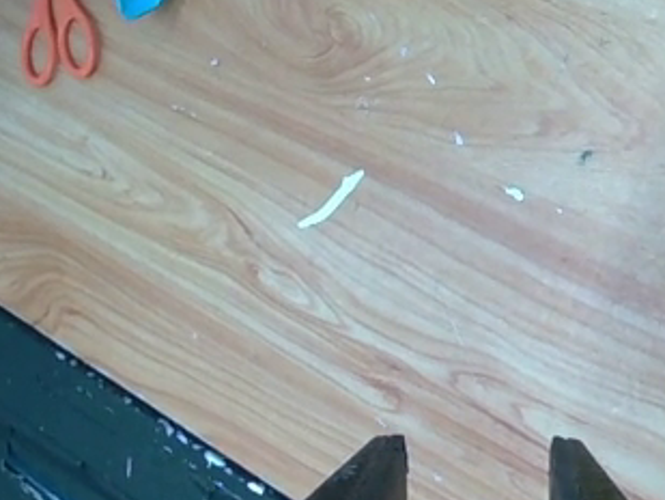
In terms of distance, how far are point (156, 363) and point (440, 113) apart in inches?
6.49

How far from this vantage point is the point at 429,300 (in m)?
0.301

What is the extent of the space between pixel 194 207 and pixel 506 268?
0.137 metres

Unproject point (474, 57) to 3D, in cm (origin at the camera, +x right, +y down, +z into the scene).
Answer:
(4.4, -5.9, 28.7)

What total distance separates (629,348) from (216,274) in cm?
16.7

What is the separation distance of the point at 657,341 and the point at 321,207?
0.422 feet

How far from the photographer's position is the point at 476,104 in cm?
28.7

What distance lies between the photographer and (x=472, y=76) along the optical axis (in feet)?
0.942

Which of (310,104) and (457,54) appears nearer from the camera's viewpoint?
(457,54)

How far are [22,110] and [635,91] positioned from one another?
0.279 m

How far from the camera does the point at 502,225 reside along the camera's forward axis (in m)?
0.283

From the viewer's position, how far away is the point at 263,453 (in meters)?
0.353

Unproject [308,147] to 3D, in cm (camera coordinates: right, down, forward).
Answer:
(-0.6, -3.5, 33.1)

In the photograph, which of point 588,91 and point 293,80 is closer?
point 588,91

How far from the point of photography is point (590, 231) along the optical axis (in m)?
0.264

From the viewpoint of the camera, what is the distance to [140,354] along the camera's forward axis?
394 mm

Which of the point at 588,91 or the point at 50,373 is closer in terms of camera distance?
the point at 588,91

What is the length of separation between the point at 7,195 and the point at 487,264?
24.6 cm

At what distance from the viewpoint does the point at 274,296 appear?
1.133ft

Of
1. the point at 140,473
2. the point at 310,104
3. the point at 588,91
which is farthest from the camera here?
the point at 140,473

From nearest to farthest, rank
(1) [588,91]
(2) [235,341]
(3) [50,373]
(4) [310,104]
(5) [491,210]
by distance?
1. (1) [588,91]
2. (5) [491,210]
3. (4) [310,104]
4. (2) [235,341]
5. (3) [50,373]

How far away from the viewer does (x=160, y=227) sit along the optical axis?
382 mm

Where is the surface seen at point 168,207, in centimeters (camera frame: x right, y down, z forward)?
(-6.0, -1.5, 37.8)
